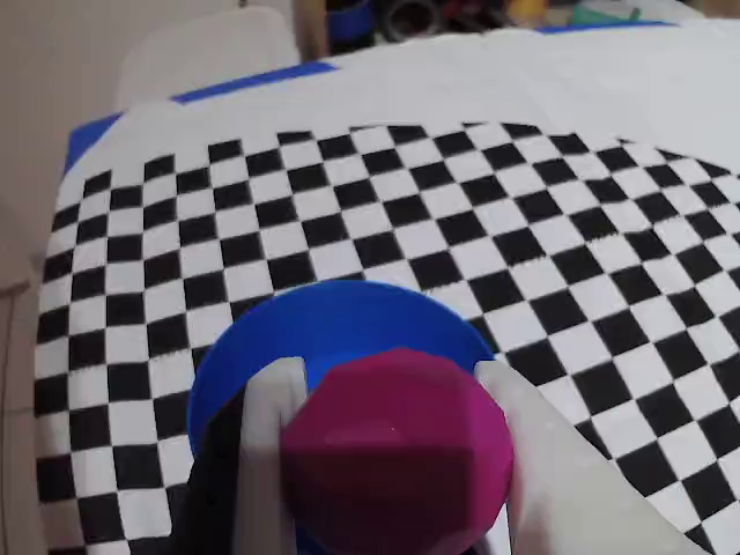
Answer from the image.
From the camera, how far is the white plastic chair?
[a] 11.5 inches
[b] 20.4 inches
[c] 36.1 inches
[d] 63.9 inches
[c]

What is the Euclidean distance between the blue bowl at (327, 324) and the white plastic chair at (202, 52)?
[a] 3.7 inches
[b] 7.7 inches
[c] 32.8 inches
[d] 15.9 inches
[c]

